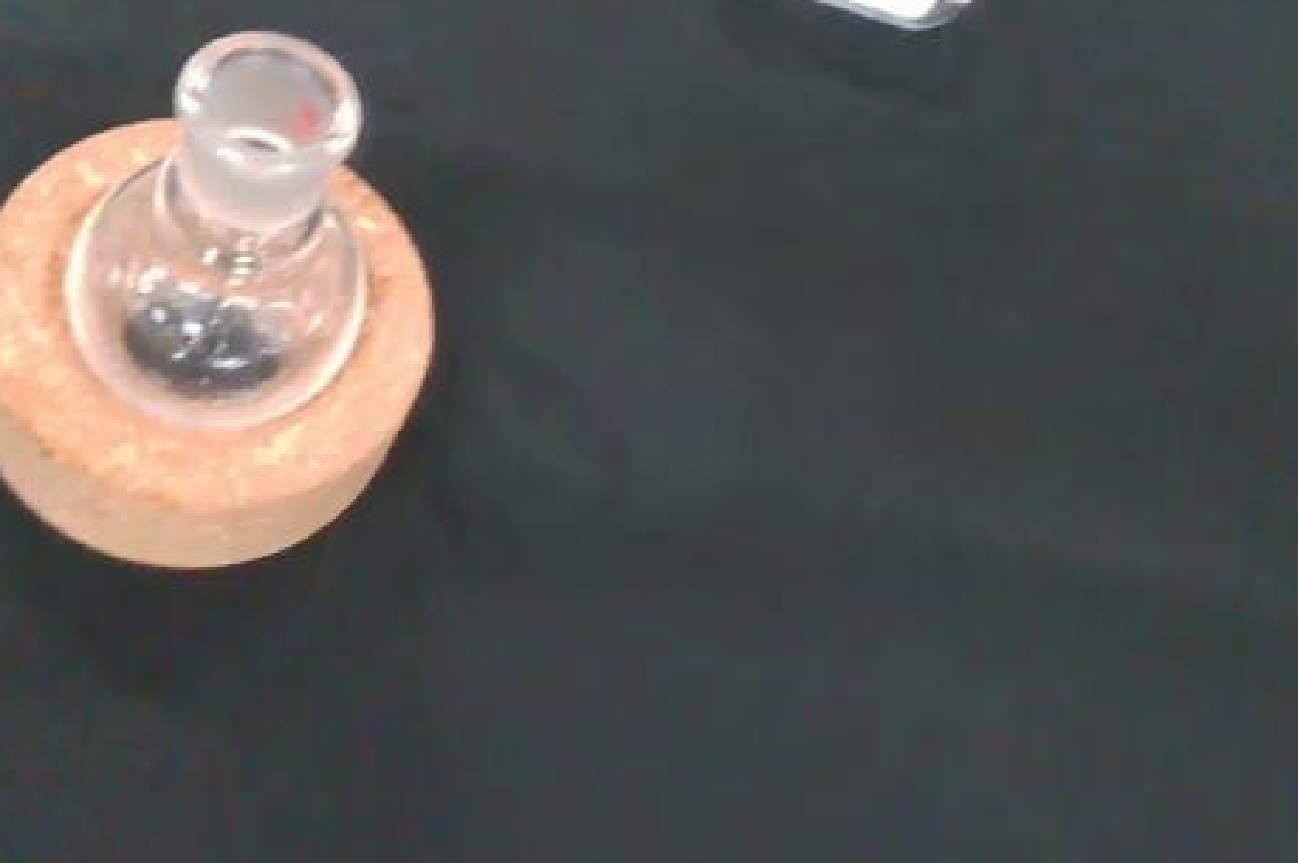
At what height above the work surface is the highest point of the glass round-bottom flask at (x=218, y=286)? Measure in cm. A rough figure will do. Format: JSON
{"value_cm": 9}
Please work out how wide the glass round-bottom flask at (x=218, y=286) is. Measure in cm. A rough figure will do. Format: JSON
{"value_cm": 5}
